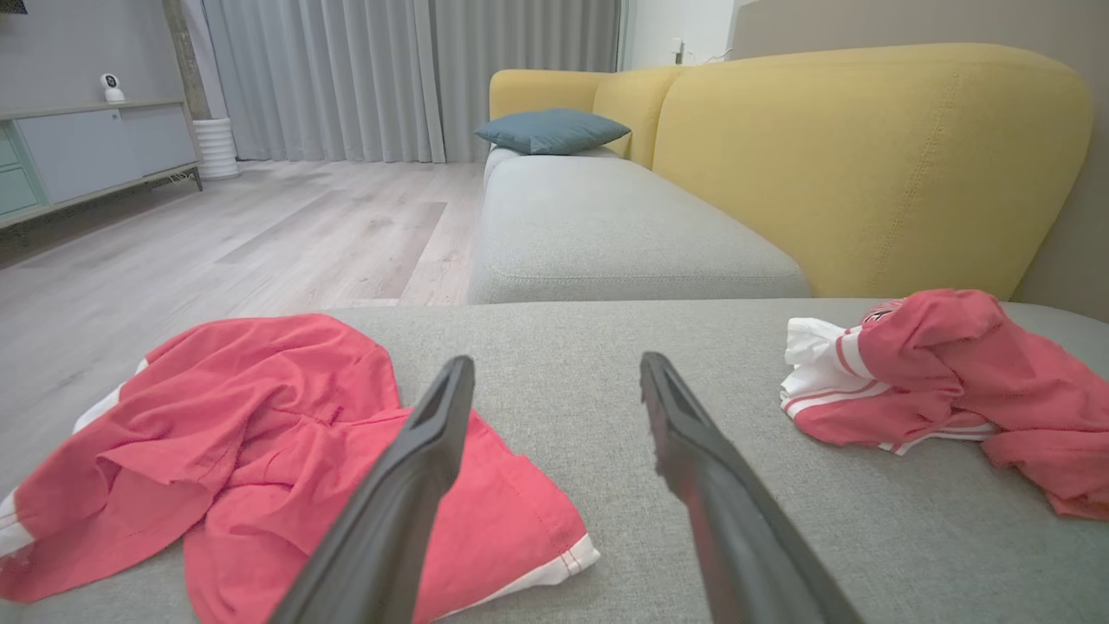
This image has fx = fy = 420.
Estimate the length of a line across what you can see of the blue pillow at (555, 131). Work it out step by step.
Physical span ≈ 64.2 cm
Endpoints: (476, 131), (629, 131)
Span in the image = 629 - 476 = 153 px
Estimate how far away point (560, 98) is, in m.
2.571
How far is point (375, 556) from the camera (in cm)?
5.8
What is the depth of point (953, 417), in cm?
25.4
